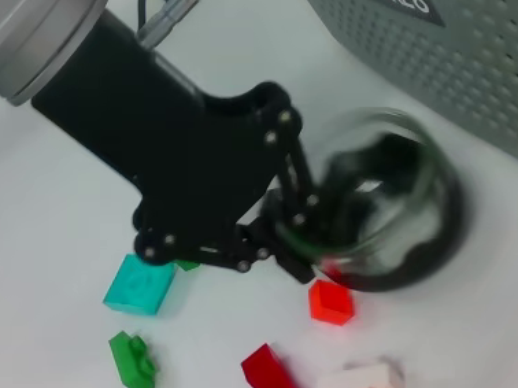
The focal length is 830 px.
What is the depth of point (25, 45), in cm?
24.9
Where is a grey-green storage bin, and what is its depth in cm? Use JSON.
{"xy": [503, 13], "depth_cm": 26.4}
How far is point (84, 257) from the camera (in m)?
0.503
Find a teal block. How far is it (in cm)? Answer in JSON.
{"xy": [141, 285], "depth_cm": 44.0}
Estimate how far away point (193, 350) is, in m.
0.404
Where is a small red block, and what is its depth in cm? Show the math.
Position in the image: (333, 306)
Edges: (309, 297), (354, 308)
Apparent span = √((354 - 309)² + (308 - 297)²) = 46 px
Physical span ≈ 2.0 cm
Distance from the camera = focal length × physical span / apparent span = 830 × 2.0 / 46 = 36.1 cm
